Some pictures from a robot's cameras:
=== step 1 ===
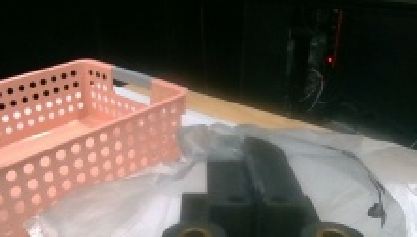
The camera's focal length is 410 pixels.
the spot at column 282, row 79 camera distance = 1.87 m
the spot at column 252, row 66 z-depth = 1.90 m
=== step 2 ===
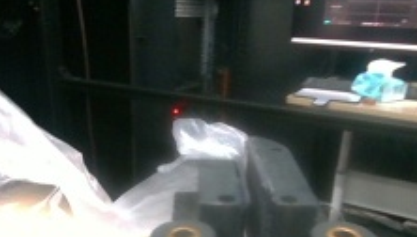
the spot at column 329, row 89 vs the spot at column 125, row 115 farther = the spot at column 125, row 115
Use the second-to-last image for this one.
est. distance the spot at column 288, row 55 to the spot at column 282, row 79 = 0.11 m
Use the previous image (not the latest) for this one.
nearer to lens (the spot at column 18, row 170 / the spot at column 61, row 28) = the spot at column 18, row 170
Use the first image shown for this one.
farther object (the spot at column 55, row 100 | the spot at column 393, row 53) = the spot at column 393, row 53
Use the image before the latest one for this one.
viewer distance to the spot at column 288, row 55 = 1.87 m
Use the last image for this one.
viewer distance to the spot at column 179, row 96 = 1.28 m
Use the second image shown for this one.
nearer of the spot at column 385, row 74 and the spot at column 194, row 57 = the spot at column 385, row 74
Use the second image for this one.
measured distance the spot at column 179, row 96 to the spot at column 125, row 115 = 0.62 m
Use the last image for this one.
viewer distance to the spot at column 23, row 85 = 1.46 m
